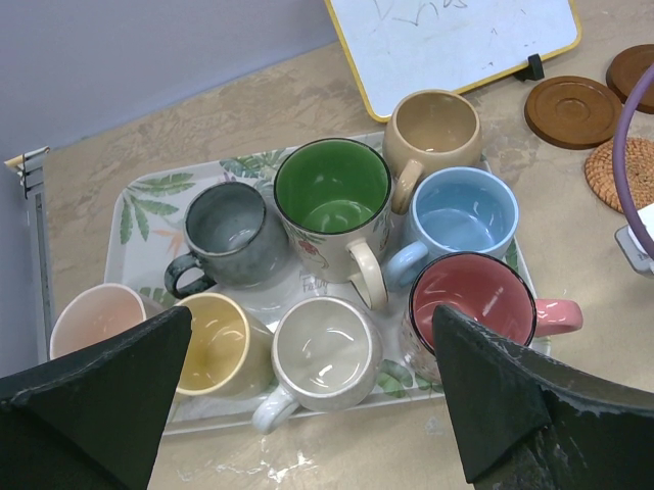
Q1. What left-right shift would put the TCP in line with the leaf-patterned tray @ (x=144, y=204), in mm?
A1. Left 226 millimetres.

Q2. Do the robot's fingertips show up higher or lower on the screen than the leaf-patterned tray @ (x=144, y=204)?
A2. Lower.

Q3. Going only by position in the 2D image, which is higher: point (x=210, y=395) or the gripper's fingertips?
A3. The gripper's fingertips.

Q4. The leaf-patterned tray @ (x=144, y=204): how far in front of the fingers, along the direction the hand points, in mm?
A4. 296 millimetres.

